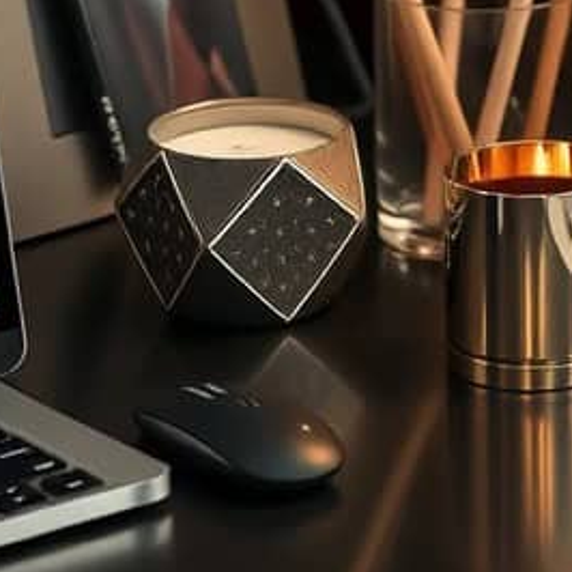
Query: I'm about to grab the faceted concrete holder located at x=246, y=211. How wide is it?
Result: 0.08 m
Query: Report the point-to-point distance between the faceted concrete holder located at x=246, y=211 and the glass pencil cup located at x=474, y=69.
Result: 0.12 m
